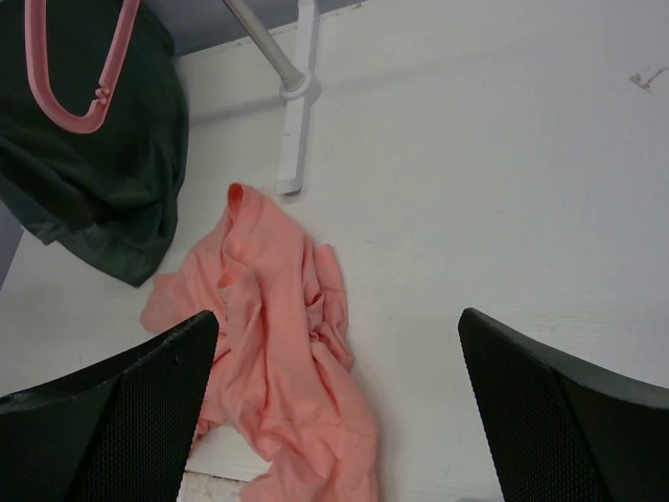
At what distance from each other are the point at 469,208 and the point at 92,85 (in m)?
0.553

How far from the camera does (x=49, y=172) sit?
491 millimetres

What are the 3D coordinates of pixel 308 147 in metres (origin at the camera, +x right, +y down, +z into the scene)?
(-0.048, -0.155, 0.584)

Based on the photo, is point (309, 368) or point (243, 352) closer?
point (309, 368)

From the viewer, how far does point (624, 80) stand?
448 millimetres

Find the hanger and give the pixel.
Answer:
[102,94]

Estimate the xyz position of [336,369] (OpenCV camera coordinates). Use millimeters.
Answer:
(-7, 111, 406)

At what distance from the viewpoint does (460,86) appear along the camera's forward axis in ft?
1.727

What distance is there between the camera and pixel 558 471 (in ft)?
0.286

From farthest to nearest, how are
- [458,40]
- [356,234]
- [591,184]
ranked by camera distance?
[458,40], [356,234], [591,184]

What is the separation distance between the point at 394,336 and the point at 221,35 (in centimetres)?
67.9

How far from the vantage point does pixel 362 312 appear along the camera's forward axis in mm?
464

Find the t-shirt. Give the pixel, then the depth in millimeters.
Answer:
[277, 335], 435 millimeters

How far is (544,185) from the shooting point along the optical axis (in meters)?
0.439

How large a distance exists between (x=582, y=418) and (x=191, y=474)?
1.619 feet

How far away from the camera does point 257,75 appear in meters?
0.687

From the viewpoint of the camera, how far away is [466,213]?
460 mm

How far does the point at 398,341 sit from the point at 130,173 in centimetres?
50.4

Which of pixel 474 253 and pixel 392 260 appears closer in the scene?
pixel 474 253
